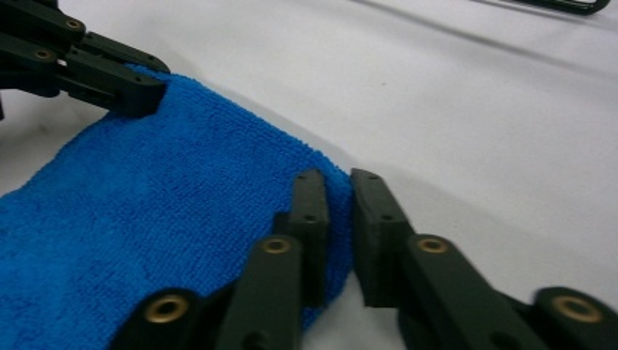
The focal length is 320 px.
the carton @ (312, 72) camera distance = No carton in view
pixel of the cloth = (159, 219)
